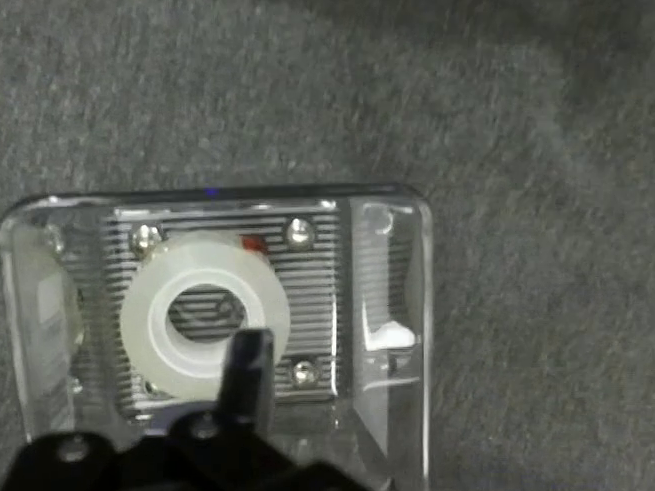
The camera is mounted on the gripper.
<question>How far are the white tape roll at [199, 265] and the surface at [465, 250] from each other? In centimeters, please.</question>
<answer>9.8cm.</answer>
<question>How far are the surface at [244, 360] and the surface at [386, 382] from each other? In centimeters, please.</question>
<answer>15.0cm.</answer>
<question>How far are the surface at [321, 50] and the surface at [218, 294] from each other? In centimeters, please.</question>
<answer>9.2cm.</answer>
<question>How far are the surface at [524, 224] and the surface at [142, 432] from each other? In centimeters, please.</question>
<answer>16.2cm.</answer>
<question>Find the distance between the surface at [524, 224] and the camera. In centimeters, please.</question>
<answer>27.5cm.</answer>
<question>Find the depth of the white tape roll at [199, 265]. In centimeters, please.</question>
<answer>25.2cm.</answer>
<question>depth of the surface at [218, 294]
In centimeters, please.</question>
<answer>26.4cm.</answer>
